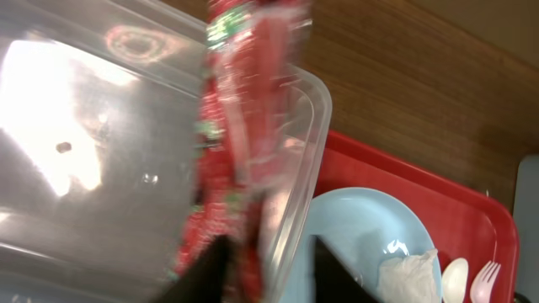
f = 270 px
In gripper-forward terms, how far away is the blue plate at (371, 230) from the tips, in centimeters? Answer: approx. 13.9 cm
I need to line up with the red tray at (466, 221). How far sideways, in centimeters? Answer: right by 22.6 cm
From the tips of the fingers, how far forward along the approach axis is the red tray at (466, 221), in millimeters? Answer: approx. 174 mm
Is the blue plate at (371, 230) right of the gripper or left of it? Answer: right
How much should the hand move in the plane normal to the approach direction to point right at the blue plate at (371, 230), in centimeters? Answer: right by 10.1 cm; down by 11.7 cm
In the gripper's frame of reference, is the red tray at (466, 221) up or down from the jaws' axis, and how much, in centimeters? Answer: down by 13.6 cm
